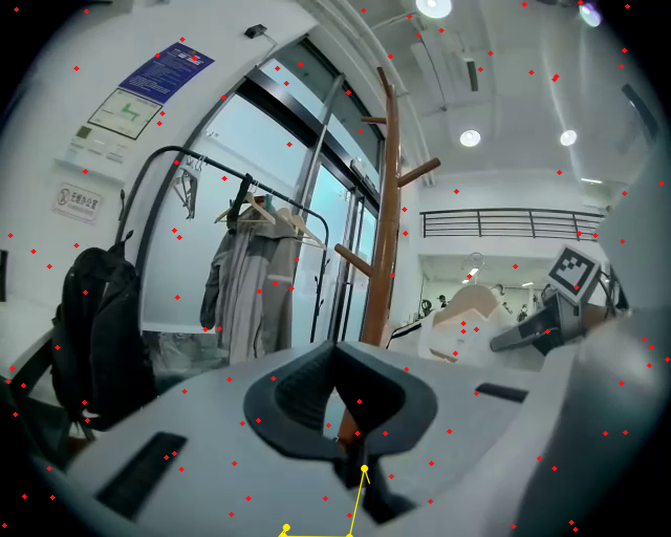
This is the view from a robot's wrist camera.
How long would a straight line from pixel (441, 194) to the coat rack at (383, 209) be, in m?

5.20

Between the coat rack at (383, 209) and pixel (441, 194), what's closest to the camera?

coat rack at (383, 209)

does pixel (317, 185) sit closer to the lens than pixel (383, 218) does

no

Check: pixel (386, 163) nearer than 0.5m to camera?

yes

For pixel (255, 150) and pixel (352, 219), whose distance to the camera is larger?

pixel (352, 219)

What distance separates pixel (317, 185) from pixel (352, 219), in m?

0.66

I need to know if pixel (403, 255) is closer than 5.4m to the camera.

yes

